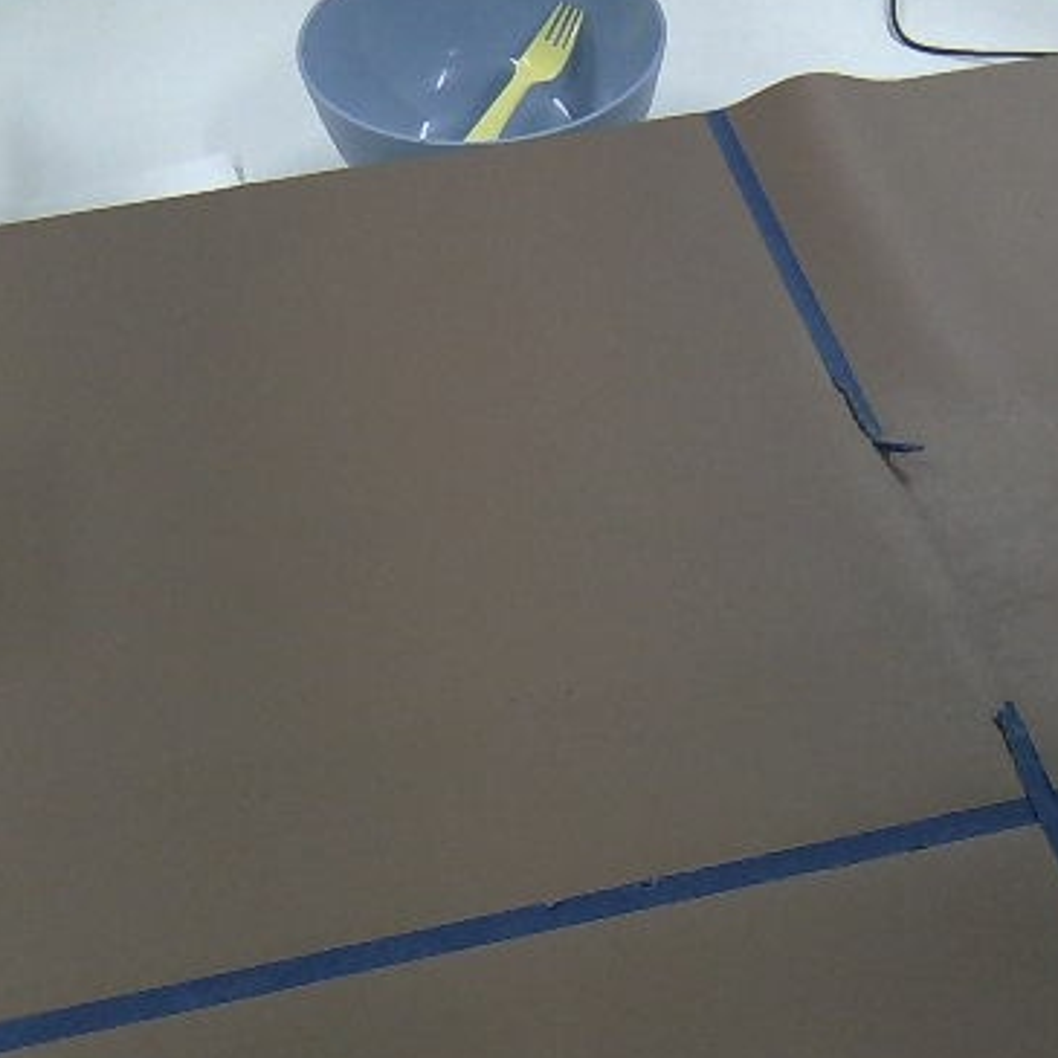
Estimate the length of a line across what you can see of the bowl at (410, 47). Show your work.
True size ≈ 19.5 cm
Edges: (303, 72), (661, 19)
Apparent size = sqrt((661 - 303)^2 + (72 - 19)^2) = 362 px
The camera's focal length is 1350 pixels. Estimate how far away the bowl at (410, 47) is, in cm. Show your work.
Depth = focal length * true size / apparent size = 1350 * 19.5 / 362 = 72.7 cm
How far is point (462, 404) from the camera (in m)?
0.56
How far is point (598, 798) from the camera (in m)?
0.45
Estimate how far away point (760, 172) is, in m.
0.63
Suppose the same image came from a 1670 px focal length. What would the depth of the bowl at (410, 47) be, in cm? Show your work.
Depth = focal length * true size / apparent size = 1670 * 19.5 / 362 = 90.0 cm
